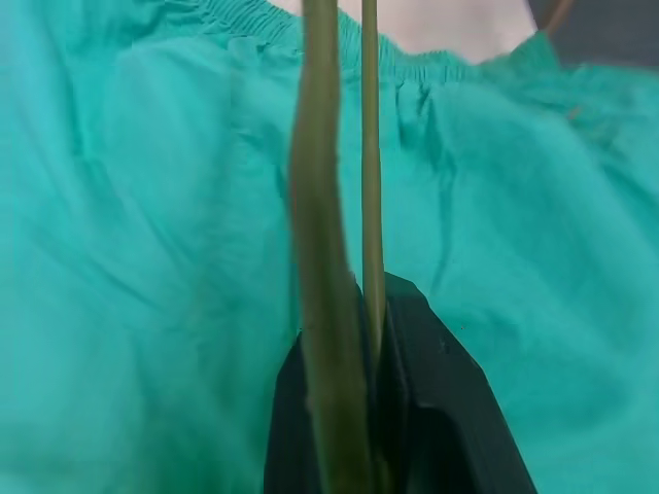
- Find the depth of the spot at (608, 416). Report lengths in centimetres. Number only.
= 11.8
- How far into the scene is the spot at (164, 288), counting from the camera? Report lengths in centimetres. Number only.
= 13.9
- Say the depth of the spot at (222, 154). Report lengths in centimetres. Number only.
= 16.8
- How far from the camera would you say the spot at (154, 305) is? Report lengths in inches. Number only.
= 5.3
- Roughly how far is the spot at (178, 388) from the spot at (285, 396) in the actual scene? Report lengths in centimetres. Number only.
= 7.3
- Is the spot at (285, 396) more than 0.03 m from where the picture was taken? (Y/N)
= Y
